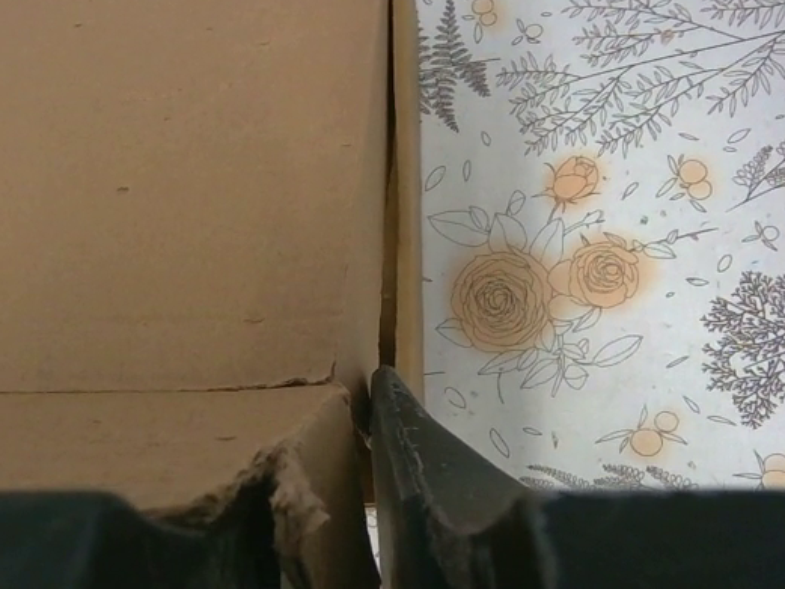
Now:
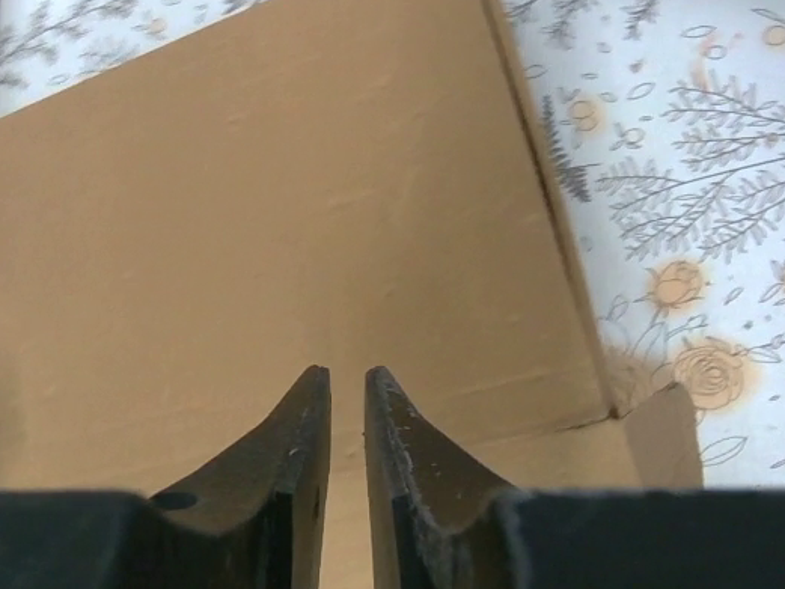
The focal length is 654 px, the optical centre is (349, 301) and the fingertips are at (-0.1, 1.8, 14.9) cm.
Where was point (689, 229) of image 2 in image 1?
[587, 124]
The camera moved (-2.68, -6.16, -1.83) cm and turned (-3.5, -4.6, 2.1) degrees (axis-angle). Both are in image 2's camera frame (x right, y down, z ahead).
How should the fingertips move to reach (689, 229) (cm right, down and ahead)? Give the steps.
In image 1: (587, 124)
Lens distortion: small
Corrected for the turn = (587, 124) rotated by (3.5, 4.6, -2.1) degrees = (646, 63)
Disparity in y = 63 − 229 = -166 px
Pixels from centre = 63 − 301 = -238 px
Depth = (focal length × move down − pixels from centre × move ahead) / disparity = (654 × (-6.16) − (-238) × (-1.83)) / (-166) = (-4028.64 − 435.54) / (-166) = -4464.18 / (-166) = 26.9 cm
Right of the camera = (x − centre x) × depth / focal length = (689 − 349) × 26.9 / 654 = 14.0 cm
Down from the camera = (y − centre y) × depth / focal length = (229 − 301) × 26.9 / 654 = -3.0 cm
From the fingertips = (right, down, depth) − fingertips = (14.0, -3.0, 26.9) − (-0.1, 1.8, 14.9) = (14.1, -4.8, 12.0) cm
Between the fingers? no
